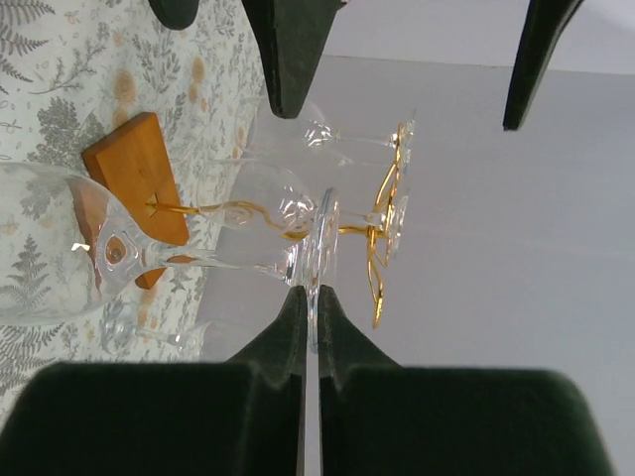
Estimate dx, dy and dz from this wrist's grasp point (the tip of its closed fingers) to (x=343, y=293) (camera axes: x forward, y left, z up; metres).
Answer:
(0.603, -0.051, -0.078)

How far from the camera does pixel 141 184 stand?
49.6 cm

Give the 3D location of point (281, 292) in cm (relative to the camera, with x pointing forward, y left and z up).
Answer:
(76.8, 7.2, -9.8)

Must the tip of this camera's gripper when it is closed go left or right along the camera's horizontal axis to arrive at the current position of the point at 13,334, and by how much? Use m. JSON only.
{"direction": "left", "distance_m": 0.293}

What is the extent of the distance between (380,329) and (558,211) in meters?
0.406

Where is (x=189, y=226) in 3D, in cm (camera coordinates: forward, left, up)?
(67.0, 22.1, 2.7)

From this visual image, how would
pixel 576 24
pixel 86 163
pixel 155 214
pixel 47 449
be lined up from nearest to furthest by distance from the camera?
1. pixel 47 449
2. pixel 86 163
3. pixel 155 214
4. pixel 576 24

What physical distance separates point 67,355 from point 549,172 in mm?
848

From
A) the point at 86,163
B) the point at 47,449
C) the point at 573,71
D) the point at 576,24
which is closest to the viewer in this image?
the point at 47,449

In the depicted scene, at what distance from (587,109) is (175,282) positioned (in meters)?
0.864

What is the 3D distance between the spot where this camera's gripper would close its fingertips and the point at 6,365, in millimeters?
384

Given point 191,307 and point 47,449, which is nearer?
point 47,449

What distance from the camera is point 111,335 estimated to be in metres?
0.512

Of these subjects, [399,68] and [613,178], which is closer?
[613,178]

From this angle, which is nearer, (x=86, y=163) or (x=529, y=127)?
(x=86, y=163)

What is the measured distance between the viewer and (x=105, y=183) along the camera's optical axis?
0.440 metres

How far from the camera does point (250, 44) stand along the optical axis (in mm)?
797

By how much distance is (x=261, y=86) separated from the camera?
89.0 cm

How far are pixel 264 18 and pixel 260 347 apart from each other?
0.122 metres

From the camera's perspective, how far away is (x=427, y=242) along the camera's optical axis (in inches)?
29.73

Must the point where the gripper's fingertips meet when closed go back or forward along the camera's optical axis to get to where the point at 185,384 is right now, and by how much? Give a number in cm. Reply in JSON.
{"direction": "back", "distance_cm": 11.7}

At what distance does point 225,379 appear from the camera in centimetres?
3.3

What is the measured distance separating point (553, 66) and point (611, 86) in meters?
0.119

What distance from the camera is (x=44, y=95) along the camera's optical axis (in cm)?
36.6

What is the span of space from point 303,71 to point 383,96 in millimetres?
751

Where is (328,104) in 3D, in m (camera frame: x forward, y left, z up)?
(0.872, -0.025, 0.309)

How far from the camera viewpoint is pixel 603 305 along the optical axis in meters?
0.682
